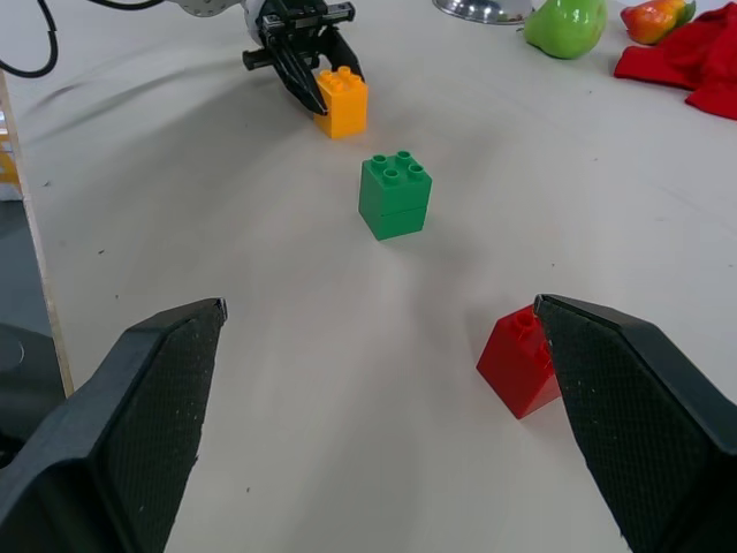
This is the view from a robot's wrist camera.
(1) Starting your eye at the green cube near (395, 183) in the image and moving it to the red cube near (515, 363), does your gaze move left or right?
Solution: right
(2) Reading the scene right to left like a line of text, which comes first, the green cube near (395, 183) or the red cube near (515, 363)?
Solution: the red cube
